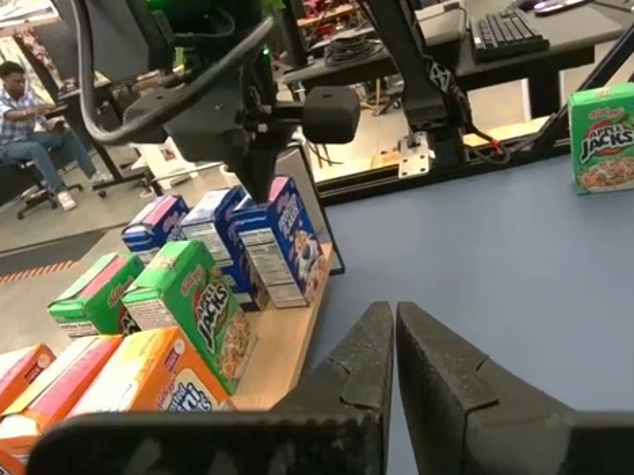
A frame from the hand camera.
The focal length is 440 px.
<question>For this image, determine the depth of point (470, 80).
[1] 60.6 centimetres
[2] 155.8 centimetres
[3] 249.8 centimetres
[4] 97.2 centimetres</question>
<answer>4</answer>
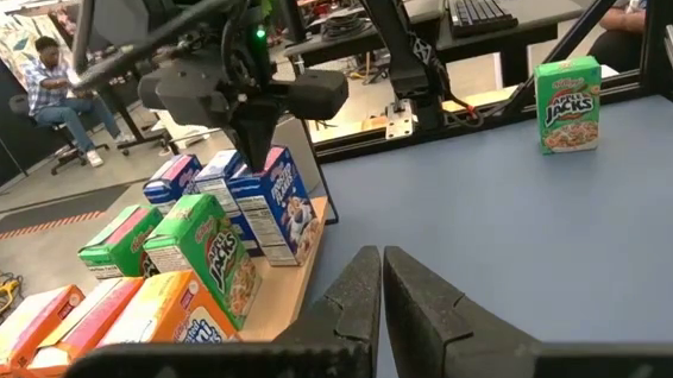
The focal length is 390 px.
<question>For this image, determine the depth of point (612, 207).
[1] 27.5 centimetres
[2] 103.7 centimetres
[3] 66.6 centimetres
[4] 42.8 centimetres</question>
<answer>4</answer>
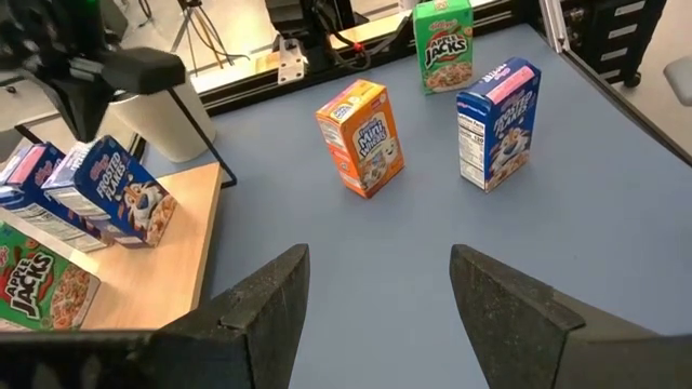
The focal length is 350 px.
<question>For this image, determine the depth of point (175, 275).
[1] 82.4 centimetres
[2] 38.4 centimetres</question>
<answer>2</answer>
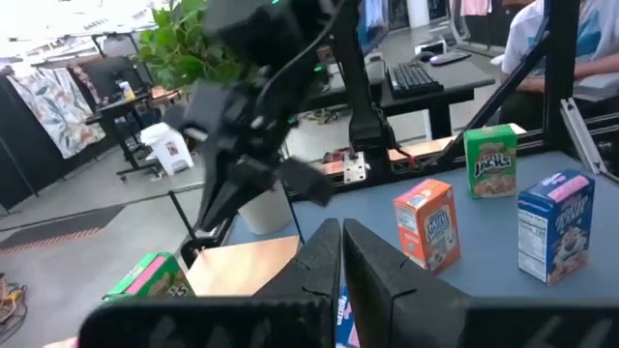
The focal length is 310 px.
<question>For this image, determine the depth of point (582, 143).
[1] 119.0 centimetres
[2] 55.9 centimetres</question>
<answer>2</answer>
